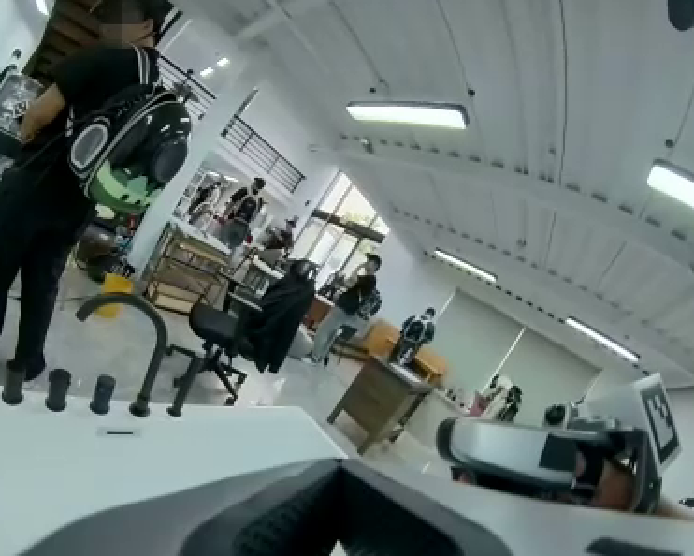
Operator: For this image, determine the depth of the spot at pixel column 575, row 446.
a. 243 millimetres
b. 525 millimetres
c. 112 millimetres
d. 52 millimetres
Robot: c
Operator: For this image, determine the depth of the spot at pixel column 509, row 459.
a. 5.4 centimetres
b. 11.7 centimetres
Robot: b
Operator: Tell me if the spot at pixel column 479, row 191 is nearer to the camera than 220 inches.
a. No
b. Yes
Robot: b
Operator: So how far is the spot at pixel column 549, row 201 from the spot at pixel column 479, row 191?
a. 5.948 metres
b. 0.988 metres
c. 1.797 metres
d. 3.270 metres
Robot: b
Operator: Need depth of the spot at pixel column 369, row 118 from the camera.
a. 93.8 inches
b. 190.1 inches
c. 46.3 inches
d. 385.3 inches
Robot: a
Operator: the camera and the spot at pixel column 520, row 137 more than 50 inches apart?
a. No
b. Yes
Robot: b
